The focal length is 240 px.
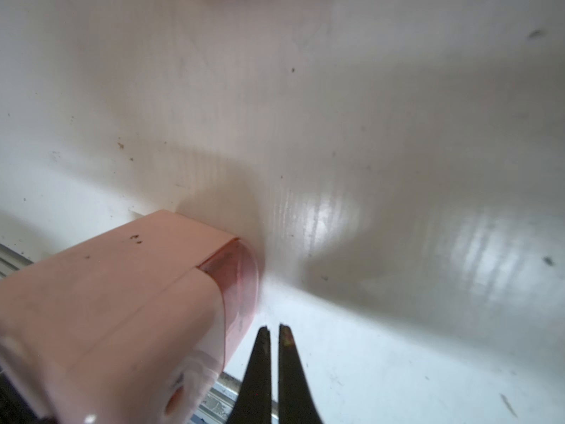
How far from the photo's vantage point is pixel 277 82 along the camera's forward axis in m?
0.085

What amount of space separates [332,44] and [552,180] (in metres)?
0.072

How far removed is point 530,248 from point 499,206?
15 mm

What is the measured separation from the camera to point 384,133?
7.9 centimetres

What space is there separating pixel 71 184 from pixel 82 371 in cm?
14.7

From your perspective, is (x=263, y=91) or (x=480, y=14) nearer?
(x=480, y=14)

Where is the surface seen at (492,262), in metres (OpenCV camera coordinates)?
(0.068, 0.015, 0.080)

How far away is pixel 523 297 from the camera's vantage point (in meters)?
0.080

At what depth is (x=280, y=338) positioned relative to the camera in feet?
0.290

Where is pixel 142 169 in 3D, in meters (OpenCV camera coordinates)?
(-0.077, -0.022, 0.126)

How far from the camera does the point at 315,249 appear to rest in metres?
0.104

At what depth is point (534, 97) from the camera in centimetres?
6.4

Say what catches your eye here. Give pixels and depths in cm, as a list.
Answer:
- tray (235, 271): 10.3 cm

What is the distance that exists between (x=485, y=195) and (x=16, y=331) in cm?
14.3

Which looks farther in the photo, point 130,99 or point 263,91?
point 130,99

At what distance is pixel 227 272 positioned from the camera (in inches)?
3.88

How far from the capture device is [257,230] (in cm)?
11.2

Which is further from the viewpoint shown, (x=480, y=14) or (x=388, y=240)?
(x=388, y=240)
